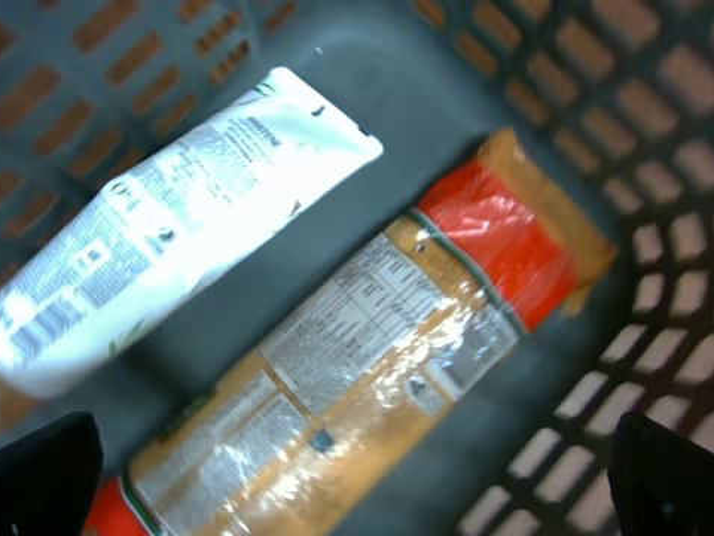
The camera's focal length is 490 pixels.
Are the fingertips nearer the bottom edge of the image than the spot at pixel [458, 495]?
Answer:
no
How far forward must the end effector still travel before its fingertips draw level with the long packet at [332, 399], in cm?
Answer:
10.0
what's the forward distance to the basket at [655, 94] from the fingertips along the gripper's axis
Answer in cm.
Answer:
13.5
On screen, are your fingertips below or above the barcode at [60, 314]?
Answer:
below
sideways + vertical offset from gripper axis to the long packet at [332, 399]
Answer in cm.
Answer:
left 0.7, down 7.6
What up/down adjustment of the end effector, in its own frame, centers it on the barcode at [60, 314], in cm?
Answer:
down 2.7
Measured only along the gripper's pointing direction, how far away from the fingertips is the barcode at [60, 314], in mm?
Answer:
92
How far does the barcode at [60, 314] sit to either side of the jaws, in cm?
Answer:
left 11.4
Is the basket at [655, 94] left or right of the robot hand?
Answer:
right
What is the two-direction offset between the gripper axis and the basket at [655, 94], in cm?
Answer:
right 12.4, up 5.1
